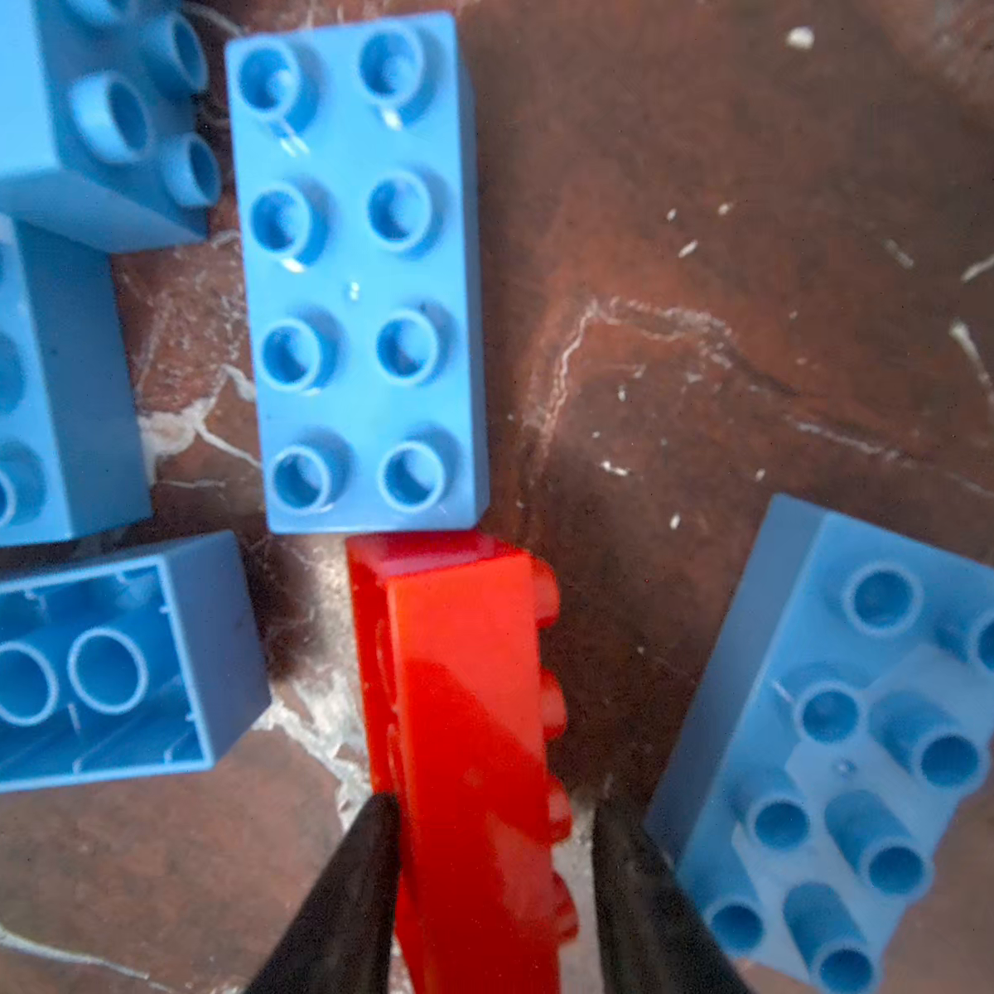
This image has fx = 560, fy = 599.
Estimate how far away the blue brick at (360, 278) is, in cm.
8.0
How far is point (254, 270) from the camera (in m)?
0.080
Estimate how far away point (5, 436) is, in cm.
8.7
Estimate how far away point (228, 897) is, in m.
0.117
